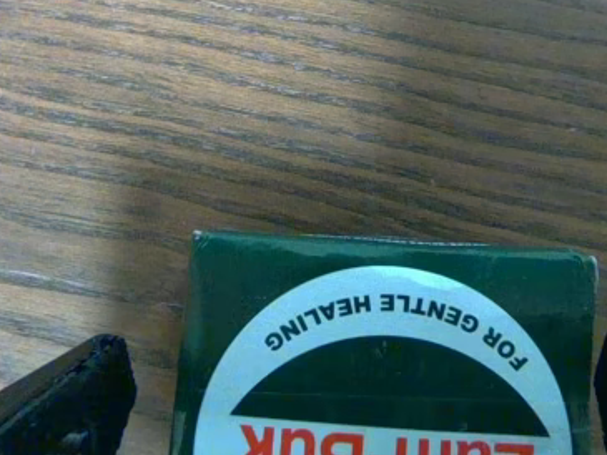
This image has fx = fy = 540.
Relative to the gripper's fingertips, the green Zam-Buk box seen at (386, 352) is positioned 0.6 cm to the right, 1.2 cm up and 1.0 cm back.
